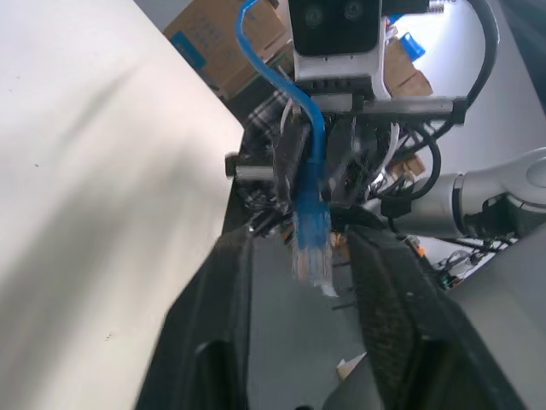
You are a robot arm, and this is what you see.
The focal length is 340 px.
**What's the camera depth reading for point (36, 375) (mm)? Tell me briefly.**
The range from the camera to point (36, 375) is 155 millimeters.

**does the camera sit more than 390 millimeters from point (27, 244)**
no

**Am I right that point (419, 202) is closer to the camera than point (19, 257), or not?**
no

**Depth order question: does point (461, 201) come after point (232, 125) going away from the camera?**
no

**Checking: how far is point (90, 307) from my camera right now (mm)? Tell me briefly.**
Point (90, 307) sits 196 millimeters from the camera.

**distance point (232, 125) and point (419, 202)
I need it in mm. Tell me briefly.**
The segment joining point (232, 125) and point (419, 202) has a length of 408 millimeters.

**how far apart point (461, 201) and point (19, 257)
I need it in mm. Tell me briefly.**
Point (19, 257) lies at a distance from point (461, 201) of about 344 millimeters.

